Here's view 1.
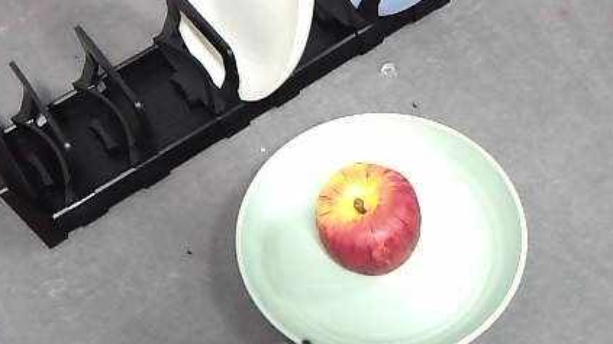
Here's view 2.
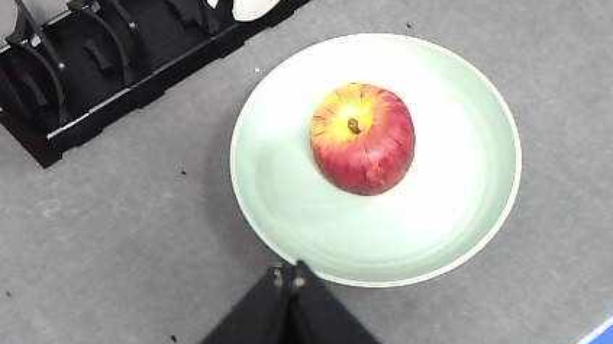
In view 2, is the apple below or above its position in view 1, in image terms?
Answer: Above
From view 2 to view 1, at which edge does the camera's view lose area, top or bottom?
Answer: Bottom
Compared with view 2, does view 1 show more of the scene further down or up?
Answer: Up
